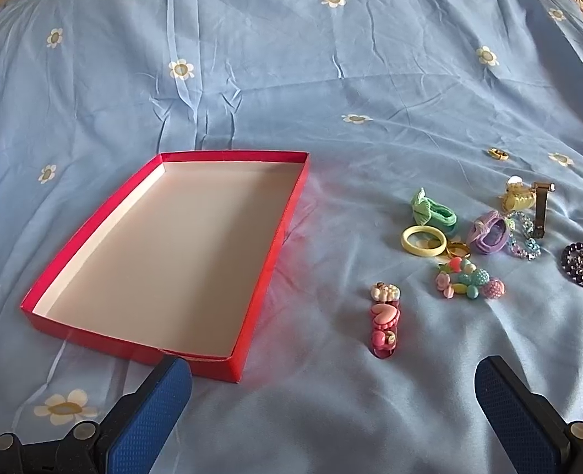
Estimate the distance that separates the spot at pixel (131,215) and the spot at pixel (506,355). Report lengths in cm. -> 38.7cm
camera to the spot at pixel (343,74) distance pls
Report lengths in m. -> 0.564m
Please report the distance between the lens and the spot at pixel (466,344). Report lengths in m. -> 0.181m
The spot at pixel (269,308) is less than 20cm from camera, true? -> No
